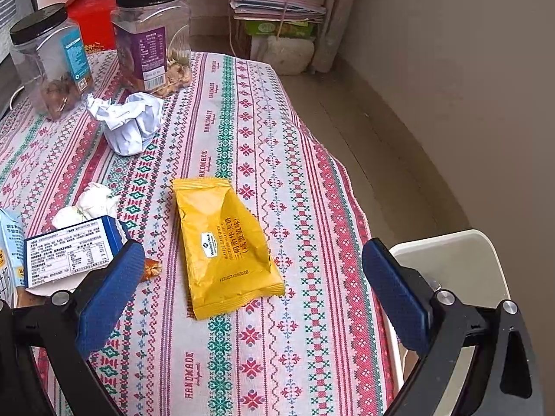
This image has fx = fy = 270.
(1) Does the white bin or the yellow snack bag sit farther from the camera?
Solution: white bin
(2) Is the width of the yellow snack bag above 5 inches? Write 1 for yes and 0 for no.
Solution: 0
